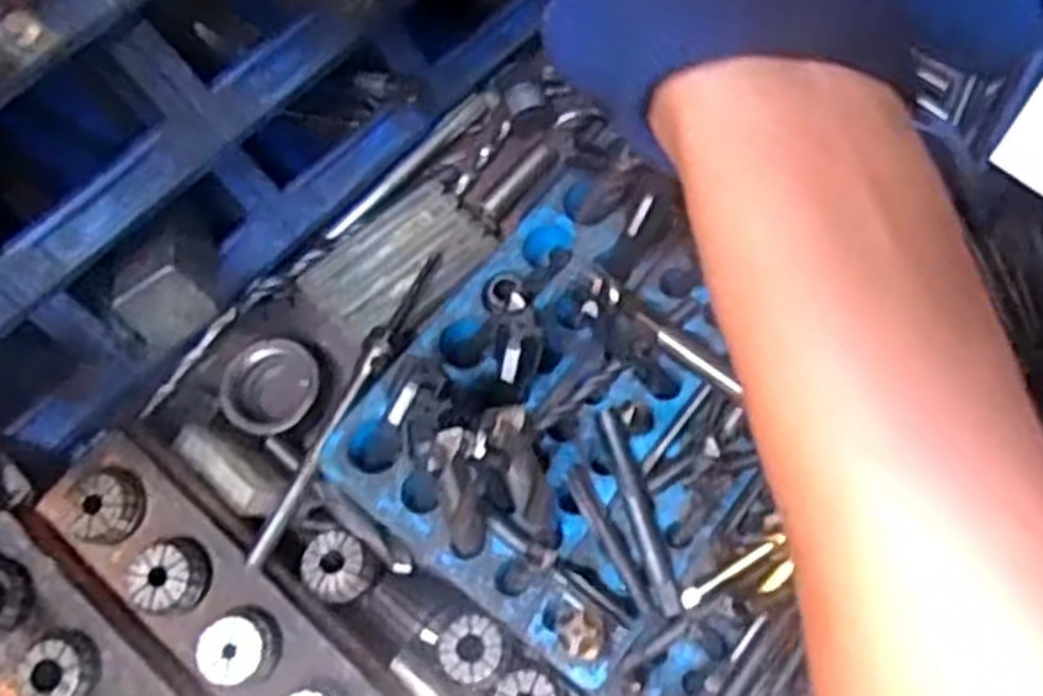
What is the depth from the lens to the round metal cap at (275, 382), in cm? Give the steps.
Opposite edges: (218, 388), (321, 388)
Physical size across the line of sight: about 5.2 cm
Apparent size = 321 - 218 = 103 px
Focal length: about 1010 px
Distance from the camera = focal length * physical size / apparent size = 1010 * 5.2 / 103 = 51.0 cm
